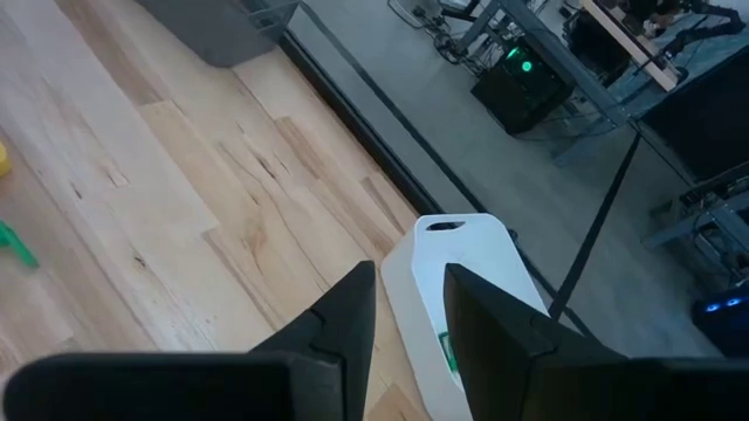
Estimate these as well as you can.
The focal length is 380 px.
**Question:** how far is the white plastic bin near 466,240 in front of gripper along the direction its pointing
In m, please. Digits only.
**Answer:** 0.314

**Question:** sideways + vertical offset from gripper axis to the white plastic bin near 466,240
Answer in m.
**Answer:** right: 0.097; down: 0.135

